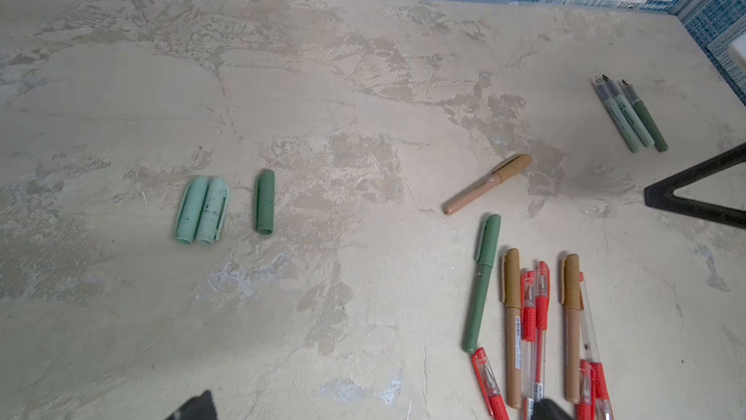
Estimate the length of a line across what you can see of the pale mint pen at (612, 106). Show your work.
Real span ≈ 12.2 cm
Endpoints: (595, 78), (638, 150)
Span in pixels = sqrt((638 - 595)^2 + (150 - 78)^2) = 84 px
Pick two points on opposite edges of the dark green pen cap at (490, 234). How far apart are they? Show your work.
Real span ≈ 5.4 cm
Endpoints: (484, 264), (495, 214)
Span in pixels = sqrt((495 - 484)^2 + (264 - 214)^2) = 51 px
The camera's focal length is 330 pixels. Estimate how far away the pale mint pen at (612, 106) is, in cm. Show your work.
Distance = focal length * real span / span in pixels = 330 * 12.2 / 84 = 47.9 cm
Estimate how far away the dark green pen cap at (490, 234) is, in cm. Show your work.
Distance = focal length * real span / span in pixels = 330 * 5.4 / 51 = 34.9 cm
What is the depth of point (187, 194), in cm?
28.3
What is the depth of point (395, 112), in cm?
38.6
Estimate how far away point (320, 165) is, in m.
0.335
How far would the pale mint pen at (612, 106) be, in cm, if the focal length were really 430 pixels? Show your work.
Distance = focal length * real span / span in pixels = 430 * 12.2 / 84 = 62.5 cm
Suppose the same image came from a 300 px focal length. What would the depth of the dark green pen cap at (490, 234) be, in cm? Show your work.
Distance = focal length * real span / span in pixels = 300 * 5.4 / 51 = 31.8 cm
